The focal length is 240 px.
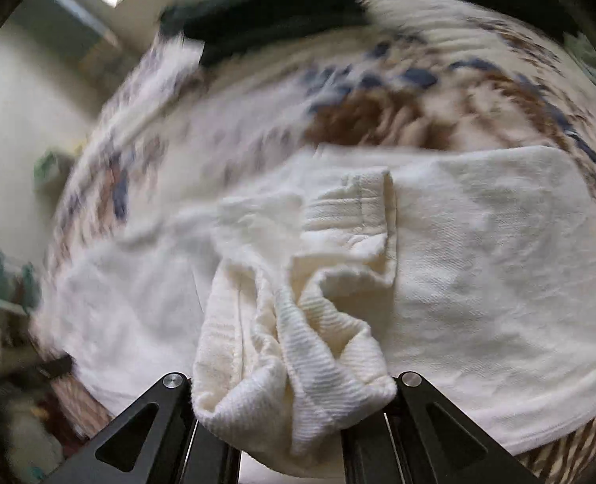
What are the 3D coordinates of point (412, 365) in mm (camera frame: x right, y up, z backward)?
(67, -71, -118)

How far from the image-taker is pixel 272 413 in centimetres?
5.6

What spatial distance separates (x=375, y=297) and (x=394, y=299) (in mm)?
12

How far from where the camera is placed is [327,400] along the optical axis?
5.5 centimetres

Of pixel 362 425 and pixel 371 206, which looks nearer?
pixel 362 425

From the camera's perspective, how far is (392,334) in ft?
0.418

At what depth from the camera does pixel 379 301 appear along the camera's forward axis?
13.1cm

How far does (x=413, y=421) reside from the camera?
49 millimetres

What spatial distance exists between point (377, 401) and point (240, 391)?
3.7cm

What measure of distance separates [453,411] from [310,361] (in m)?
0.049

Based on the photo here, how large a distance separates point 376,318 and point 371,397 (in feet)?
0.265

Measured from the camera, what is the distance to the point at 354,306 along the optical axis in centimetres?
13.0

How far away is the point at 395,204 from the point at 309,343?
0.360ft

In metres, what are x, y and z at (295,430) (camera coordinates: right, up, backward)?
(0.000, -0.056, -0.056)

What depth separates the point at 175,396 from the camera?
59 mm

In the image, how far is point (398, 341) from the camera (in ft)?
0.412

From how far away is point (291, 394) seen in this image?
2.45 inches

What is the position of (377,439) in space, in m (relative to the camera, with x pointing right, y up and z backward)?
(0.022, -0.053, -0.047)

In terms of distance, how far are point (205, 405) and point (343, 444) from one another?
42 mm

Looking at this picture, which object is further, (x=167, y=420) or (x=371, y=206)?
(x=371, y=206)
